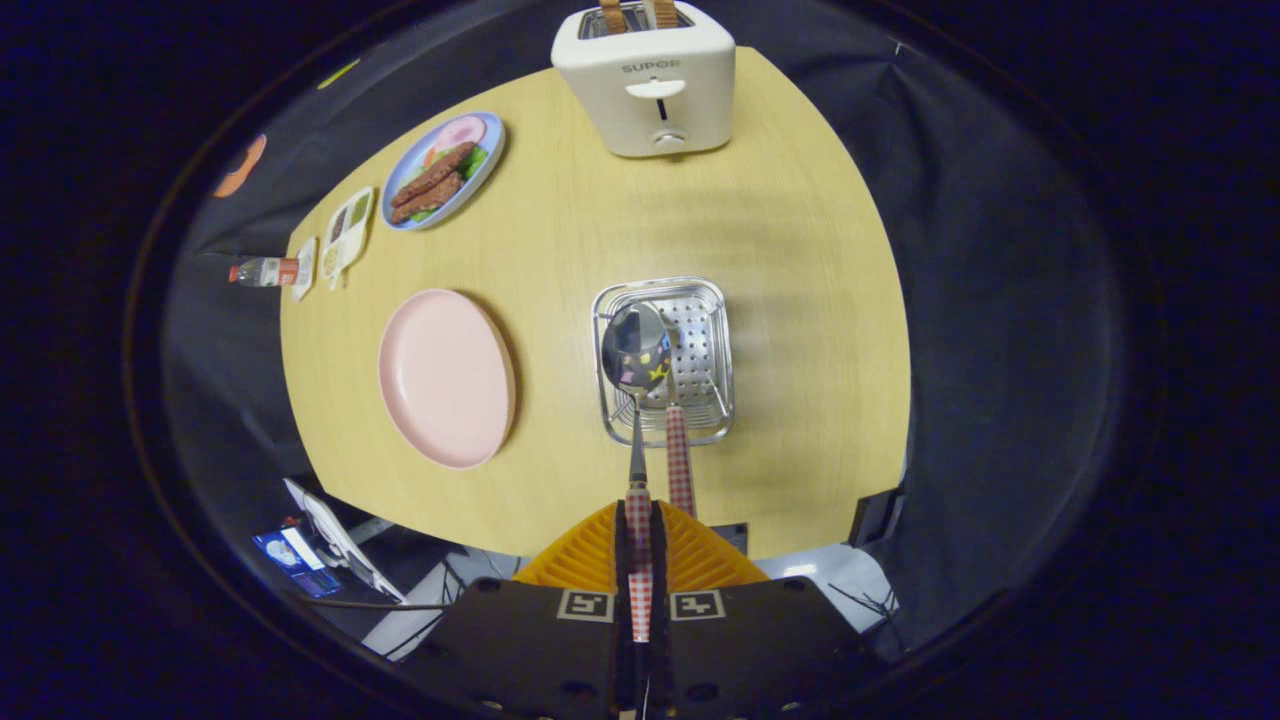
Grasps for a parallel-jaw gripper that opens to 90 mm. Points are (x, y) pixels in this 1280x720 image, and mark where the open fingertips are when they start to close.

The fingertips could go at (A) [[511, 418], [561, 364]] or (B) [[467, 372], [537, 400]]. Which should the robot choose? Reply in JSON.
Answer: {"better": "B", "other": "finger_hits_object"}

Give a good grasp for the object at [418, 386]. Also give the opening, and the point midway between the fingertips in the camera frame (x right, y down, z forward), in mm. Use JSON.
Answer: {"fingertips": [[456, 359], [498, 309]], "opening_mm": 80, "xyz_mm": [-175, -36, 292]}

